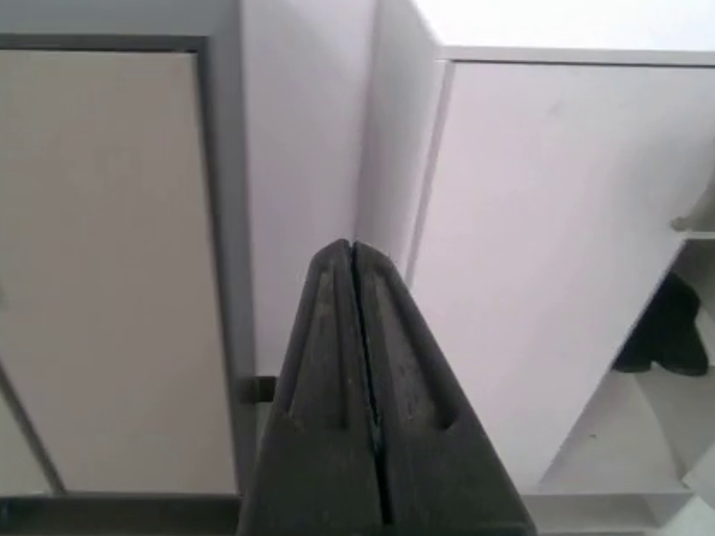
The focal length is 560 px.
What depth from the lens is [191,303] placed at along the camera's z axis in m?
0.614

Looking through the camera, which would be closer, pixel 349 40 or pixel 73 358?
pixel 73 358

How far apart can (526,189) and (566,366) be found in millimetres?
300

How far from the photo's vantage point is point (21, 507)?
998 mm

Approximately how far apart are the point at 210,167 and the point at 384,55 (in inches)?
12.40

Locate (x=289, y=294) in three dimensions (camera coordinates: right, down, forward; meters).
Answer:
(-0.129, 0.050, 1.061)

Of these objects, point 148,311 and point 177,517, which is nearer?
point 148,311

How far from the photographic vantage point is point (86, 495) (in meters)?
0.884

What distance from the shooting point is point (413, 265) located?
605mm

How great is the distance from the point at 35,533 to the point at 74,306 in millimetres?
646

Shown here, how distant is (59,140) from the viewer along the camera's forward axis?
476mm

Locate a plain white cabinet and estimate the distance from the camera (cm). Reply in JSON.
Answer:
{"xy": [583, 11], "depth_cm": 56.4}

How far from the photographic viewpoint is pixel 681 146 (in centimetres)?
54.7

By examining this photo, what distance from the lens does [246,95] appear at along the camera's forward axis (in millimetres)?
809

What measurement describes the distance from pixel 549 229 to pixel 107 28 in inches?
17.56

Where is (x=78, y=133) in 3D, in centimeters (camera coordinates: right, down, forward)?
(-24.1, -11.6, 47.2)

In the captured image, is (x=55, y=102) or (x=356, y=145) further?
(x=356, y=145)

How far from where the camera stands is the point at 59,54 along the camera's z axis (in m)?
0.430
